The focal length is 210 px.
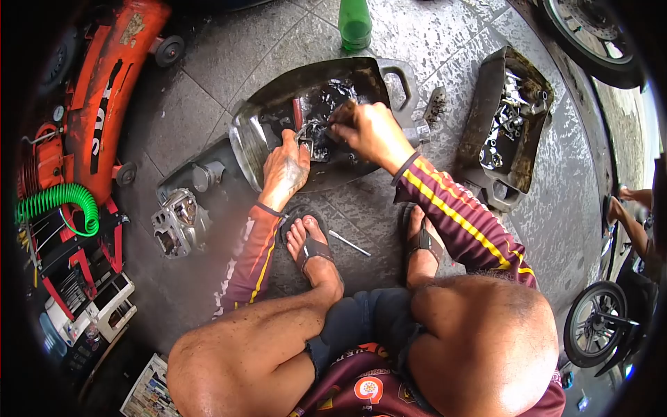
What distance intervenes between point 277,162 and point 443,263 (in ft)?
1.503

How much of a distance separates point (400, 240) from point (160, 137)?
2.377ft

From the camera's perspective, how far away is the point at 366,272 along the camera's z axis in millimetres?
517

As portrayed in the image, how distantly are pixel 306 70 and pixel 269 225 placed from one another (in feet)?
0.848

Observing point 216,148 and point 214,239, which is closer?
point 216,148

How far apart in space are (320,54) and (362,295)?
1.670 feet

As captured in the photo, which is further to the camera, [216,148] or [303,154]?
[216,148]

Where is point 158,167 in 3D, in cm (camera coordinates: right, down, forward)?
(-56.3, -12.2, 46.0)

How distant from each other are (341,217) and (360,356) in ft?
1.018

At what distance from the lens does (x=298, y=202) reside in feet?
1.538

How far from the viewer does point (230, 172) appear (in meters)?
0.450

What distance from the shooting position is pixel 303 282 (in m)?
0.544

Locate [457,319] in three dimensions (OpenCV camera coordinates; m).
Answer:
(0.094, 0.092, 0.140)

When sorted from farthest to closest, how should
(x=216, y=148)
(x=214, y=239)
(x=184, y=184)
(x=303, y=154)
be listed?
(x=214, y=239)
(x=184, y=184)
(x=216, y=148)
(x=303, y=154)

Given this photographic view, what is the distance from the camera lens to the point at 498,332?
86mm

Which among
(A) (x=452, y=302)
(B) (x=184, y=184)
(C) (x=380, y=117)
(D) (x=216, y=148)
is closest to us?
(A) (x=452, y=302)

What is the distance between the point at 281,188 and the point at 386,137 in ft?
0.562

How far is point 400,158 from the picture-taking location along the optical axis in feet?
0.861

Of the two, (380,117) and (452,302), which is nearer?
(452,302)

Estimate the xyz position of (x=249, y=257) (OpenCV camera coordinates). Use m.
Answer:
(-0.149, 0.079, 0.308)

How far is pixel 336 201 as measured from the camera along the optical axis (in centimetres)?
46.3

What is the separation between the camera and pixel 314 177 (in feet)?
1.341

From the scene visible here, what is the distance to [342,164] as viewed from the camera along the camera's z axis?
0.418 meters
